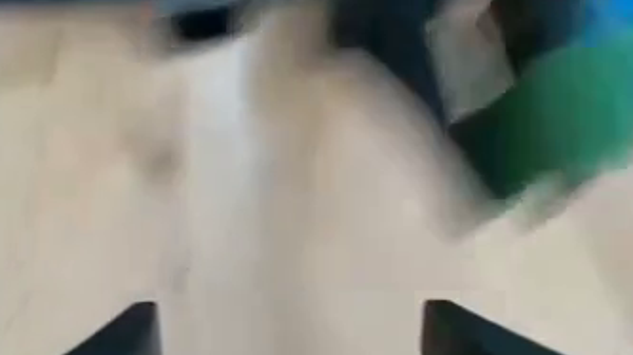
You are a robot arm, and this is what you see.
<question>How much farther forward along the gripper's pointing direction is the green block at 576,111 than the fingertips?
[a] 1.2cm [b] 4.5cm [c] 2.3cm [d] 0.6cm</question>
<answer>[b] 4.5cm</answer>
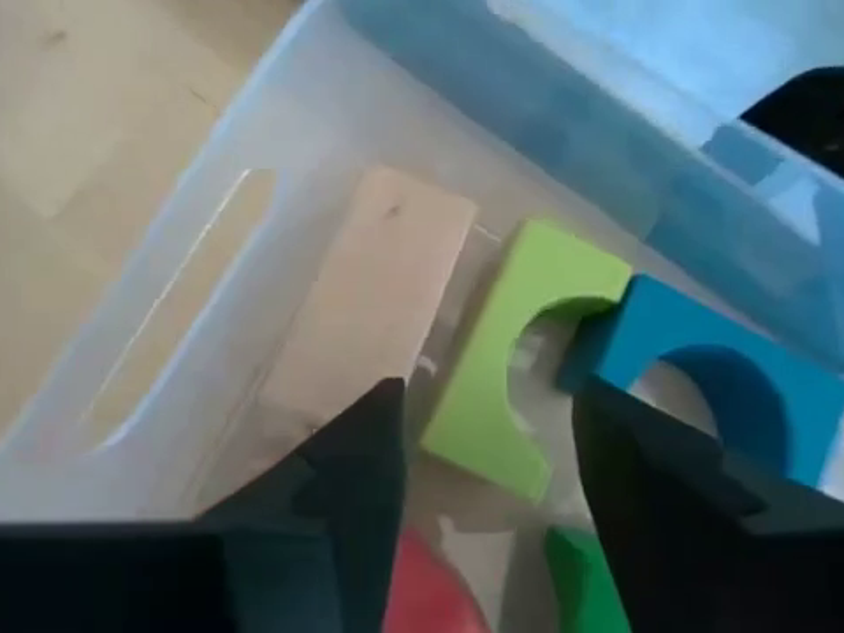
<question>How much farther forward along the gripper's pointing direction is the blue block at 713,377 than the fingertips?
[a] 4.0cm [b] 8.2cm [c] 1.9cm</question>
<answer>[a] 4.0cm</answer>
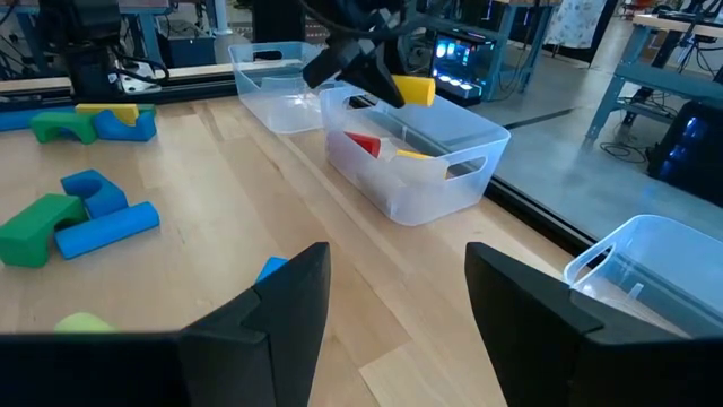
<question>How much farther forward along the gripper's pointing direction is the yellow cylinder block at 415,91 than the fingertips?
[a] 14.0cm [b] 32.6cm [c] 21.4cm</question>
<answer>[b] 32.6cm</answer>
